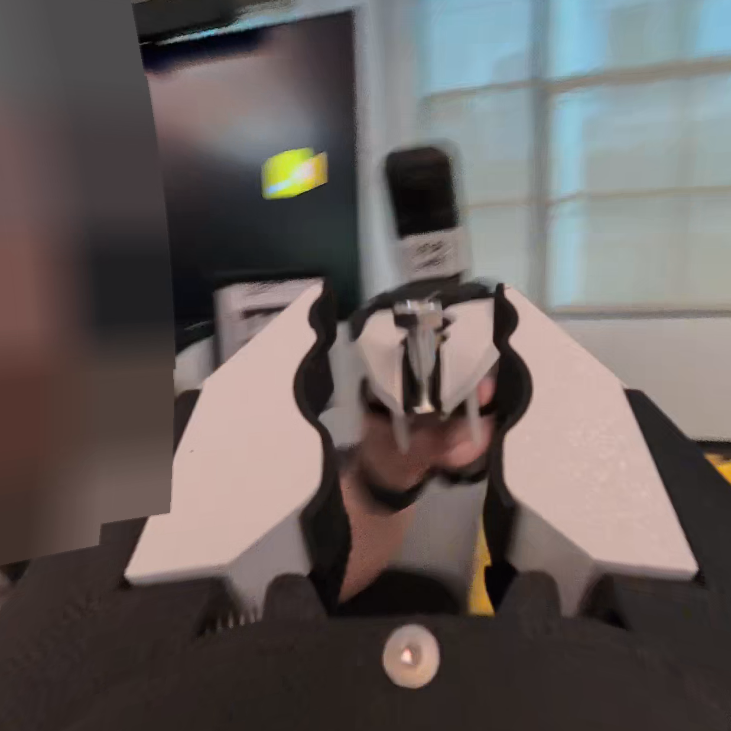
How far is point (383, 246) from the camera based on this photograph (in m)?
2.79

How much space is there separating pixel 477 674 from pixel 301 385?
0.198 feet

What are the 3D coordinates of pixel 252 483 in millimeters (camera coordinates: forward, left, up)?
(78, 17, -18)

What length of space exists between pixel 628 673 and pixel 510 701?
0.01m

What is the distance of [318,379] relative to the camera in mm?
108

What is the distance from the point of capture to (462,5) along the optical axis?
2602 mm

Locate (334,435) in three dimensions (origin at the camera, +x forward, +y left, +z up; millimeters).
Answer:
(2424, 139, -330)

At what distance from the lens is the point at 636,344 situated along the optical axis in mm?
2607

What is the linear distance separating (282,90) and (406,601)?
153.8 cm

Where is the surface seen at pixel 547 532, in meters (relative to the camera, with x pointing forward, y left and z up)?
(0.067, -0.026, -0.023)

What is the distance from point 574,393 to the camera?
87 mm

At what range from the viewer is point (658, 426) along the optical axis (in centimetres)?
7.9

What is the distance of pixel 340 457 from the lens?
758 millimetres

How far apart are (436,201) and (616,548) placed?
24.1 centimetres

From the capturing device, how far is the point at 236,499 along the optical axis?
0.248 feet

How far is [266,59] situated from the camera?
1.49 m
